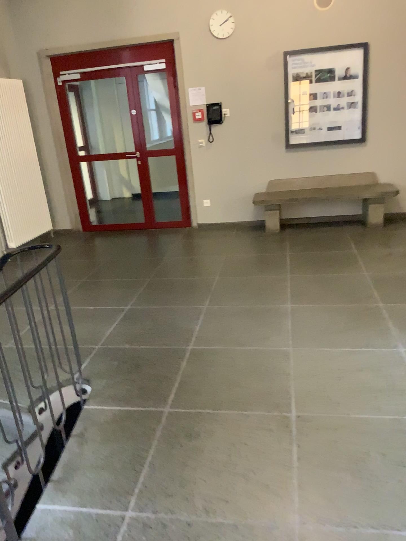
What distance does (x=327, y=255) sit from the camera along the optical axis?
4.53 meters

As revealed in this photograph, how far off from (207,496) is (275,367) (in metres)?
1.03

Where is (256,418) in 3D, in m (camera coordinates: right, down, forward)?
(0.28, 0.80, 2.34)

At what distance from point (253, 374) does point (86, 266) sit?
282 centimetres

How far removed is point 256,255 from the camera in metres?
4.77

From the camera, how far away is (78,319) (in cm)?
369

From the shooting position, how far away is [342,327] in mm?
3168

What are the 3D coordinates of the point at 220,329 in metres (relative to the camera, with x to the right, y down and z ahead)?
(0.13, 0.48, 3.31)

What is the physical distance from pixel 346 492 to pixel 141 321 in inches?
81.8

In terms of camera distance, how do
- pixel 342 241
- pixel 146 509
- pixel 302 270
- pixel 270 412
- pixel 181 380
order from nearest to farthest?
1. pixel 146 509
2. pixel 270 412
3. pixel 181 380
4. pixel 302 270
5. pixel 342 241

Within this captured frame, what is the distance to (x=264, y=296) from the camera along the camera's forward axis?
3791 mm

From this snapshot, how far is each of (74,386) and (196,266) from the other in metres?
2.47

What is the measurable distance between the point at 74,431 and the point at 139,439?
0.37 metres

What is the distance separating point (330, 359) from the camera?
2.81 m

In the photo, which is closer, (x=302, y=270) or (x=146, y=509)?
(x=146, y=509)

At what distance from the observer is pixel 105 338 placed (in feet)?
11.0

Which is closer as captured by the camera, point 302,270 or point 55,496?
point 55,496

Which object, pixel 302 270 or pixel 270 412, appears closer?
pixel 270 412

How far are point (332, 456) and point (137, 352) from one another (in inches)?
59.5

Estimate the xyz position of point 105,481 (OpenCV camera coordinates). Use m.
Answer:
(-0.44, 0.99, 2.03)

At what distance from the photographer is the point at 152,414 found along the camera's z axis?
8.08ft

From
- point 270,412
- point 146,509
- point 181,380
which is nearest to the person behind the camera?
point 146,509

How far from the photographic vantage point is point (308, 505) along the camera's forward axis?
182 centimetres
